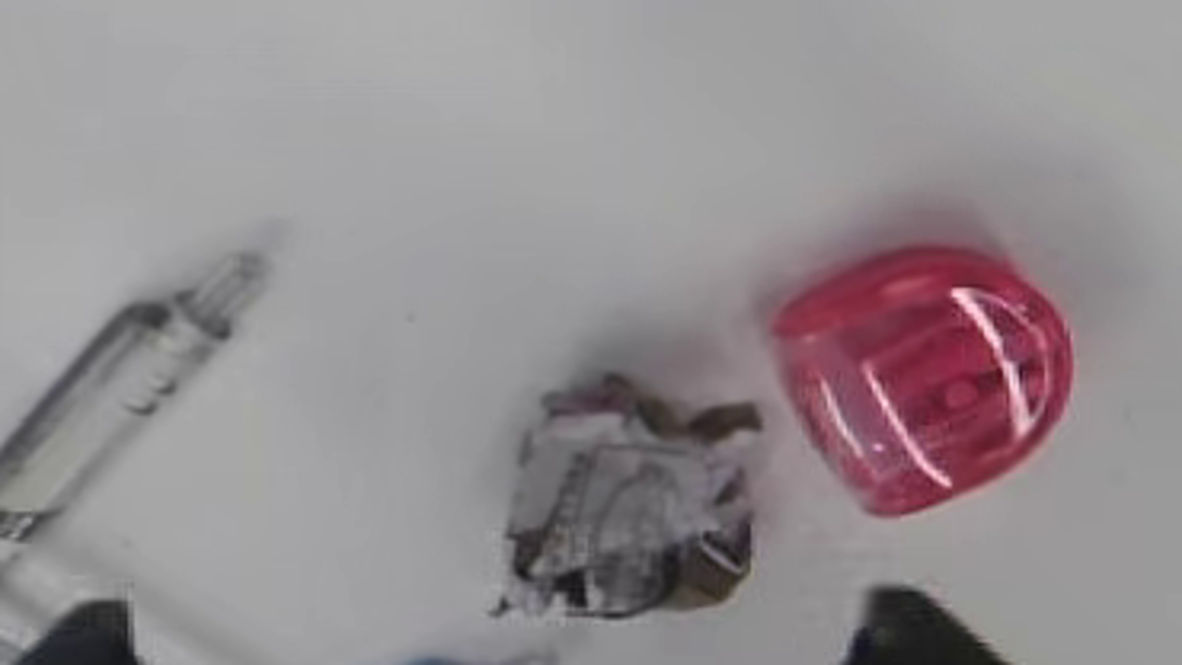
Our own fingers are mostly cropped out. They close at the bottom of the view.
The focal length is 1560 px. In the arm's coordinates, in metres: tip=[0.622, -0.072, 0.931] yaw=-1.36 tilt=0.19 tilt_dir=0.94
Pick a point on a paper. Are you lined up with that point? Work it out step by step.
Paper: pixel (627, 500)
Going straight down, the gripper lands at: (574, 228)
Gap right in the image: about 0.010 m
Gap up in the image: about -0.035 m
Image right, in the arm's axes = (cos(yaw), sin(yaw)) = (cos(-1.36), sin(-1.36)) = (0.209, -0.978)
Image up, in the arm's axes = (-sin(yaw), cos(yaw)) = (0.978, 0.209)
Move = gap right * image right + gap up * image up = 0.010 * (0.209, -0.978) + (-0.035) * (0.978, 0.209) = (-0.032, -0.017) m
New position = tip + move = (0.622, -0.072) + (-0.032, -0.017) = (0.590, -0.089) m
Length of the move = sqrt((-0.032)^2 + (-0.017)^2) = 0.036 m
Lined up (within 0.02 m)? 0.036 >= 0.02, so no
